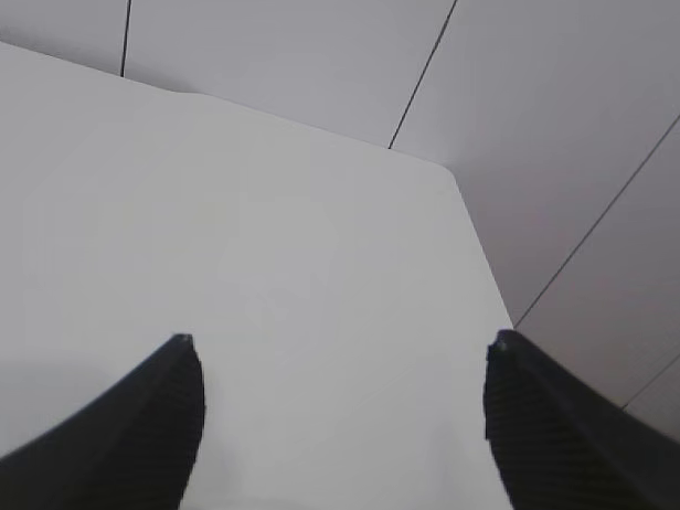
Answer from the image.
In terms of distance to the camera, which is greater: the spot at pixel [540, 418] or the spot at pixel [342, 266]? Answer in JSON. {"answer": "spot at pixel [342, 266]"}
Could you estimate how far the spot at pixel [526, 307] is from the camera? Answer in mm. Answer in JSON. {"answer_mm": 1044}
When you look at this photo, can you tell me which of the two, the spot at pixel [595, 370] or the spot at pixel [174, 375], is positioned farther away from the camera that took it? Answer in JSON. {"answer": "spot at pixel [595, 370]"}
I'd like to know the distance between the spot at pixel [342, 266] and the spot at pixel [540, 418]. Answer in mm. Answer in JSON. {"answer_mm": 493}
